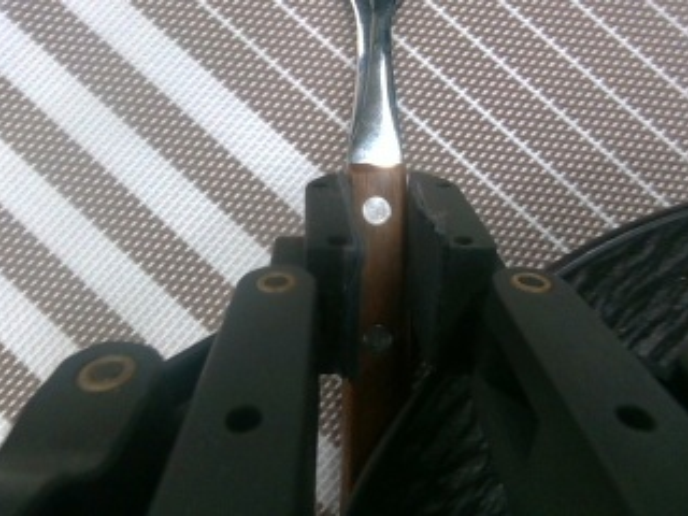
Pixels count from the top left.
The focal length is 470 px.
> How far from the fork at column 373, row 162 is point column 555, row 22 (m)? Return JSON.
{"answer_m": 0.061}
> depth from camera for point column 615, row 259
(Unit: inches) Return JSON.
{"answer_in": 3.4}
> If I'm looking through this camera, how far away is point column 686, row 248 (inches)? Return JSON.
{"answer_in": 3.5}
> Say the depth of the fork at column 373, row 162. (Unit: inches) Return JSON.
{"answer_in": 4.0}
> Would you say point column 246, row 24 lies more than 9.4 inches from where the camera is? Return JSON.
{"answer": false}
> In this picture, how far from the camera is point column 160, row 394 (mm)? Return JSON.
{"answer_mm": 64}
